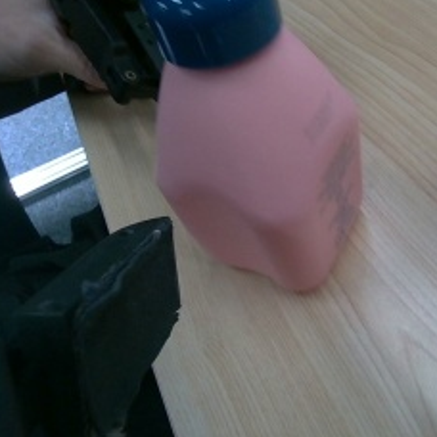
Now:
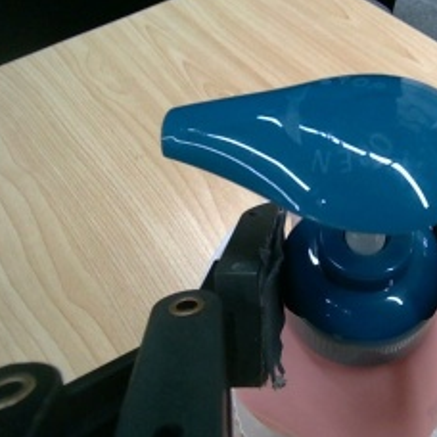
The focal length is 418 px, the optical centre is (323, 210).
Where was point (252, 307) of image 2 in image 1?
on the gripper
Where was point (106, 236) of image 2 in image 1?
[404, 8]
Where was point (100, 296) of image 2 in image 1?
[411, 39]
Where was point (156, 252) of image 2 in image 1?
out of view
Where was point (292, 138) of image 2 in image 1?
out of view
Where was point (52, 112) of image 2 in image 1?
out of view
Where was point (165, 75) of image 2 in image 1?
out of view
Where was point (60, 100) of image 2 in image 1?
out of view
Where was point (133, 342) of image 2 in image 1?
out of view
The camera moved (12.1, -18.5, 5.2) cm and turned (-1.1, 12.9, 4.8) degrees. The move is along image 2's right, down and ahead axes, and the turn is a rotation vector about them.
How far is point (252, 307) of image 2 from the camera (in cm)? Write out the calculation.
Match in image 1: it moves with the camera, so can't triangulate
Depth by eye ≈ 7.2 cm
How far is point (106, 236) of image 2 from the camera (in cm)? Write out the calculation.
Match in image 1: (404, 8)
Lens distortion: small
Without the rotation = (404, 8) rotated by (1.1, -12.9, -4.8) degrees = (292, -1)
Disparity in y = -1 - 236 = -237 px
Pixels from centre = -1 - 210 = -211 px
Depth = (focal length × move down - pixels from centre × move ahead) / disparity = (418 × (-18.5) - (-211) × 5.2) / (-237) = (-7733 - (-1097.2)) / (-237) = -6635.8 / (-237) = 28.0 cm
